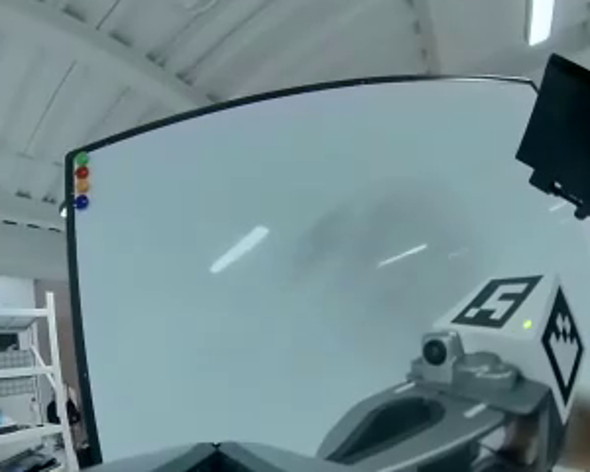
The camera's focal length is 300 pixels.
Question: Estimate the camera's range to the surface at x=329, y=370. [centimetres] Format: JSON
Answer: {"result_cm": 40.9}

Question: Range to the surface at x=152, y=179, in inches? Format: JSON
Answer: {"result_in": 19.1}

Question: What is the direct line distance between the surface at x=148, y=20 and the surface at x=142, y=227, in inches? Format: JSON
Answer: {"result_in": 52.9}

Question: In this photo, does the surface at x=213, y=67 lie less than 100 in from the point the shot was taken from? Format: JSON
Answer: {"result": true}

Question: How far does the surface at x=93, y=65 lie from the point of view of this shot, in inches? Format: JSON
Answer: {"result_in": 43.3}

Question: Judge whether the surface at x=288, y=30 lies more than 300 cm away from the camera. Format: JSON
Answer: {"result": false}

